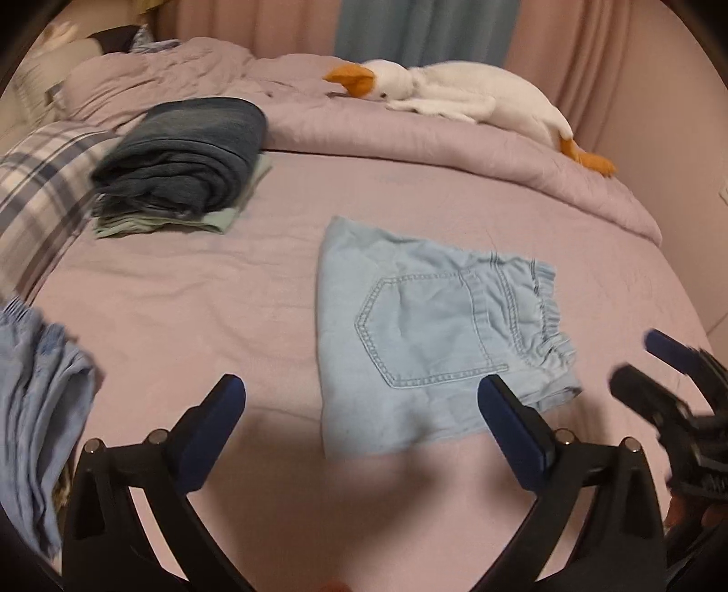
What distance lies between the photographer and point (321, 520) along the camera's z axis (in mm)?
130

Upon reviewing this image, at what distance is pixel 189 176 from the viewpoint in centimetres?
22.9

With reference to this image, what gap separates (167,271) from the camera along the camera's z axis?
231mm

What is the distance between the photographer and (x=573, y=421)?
0.618 ft

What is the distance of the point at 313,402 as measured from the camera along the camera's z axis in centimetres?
18.1

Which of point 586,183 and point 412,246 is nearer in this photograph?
point 412,246

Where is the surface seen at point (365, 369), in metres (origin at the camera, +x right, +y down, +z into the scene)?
(0.002, 0.049, 0.190)

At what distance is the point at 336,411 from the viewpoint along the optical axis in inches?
6.77

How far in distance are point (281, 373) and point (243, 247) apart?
145 millimetres

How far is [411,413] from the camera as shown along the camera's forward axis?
17.5 cm

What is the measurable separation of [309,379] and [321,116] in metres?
0.400

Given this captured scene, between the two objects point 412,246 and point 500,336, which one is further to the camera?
point 412,246

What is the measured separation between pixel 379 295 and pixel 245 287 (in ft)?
0.383

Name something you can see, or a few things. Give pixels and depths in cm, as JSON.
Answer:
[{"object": "folded denim shorts", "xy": [432, 337], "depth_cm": 20.7}]

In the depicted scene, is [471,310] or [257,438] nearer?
[257,438]

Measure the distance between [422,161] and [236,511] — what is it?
1.672 feet

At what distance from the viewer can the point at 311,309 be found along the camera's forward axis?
0.229 metres

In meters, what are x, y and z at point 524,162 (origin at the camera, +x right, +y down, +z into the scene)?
(0.314, -0.263, 0.431)
